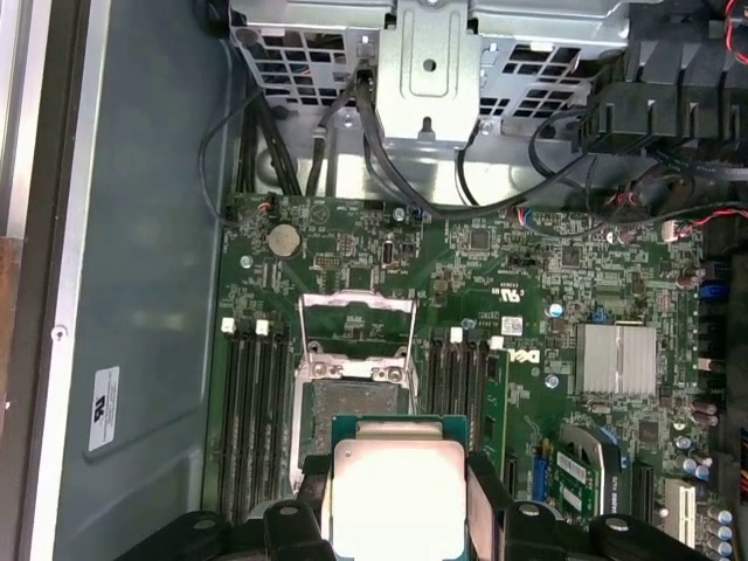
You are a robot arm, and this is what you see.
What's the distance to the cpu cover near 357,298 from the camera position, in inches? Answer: 9.6 inches.
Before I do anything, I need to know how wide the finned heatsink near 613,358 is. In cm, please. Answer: 4.6 centimeters.
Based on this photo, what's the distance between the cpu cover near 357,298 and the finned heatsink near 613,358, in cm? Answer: 16.0 centimeters.
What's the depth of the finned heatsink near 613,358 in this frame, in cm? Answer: 27.6 centimeters.
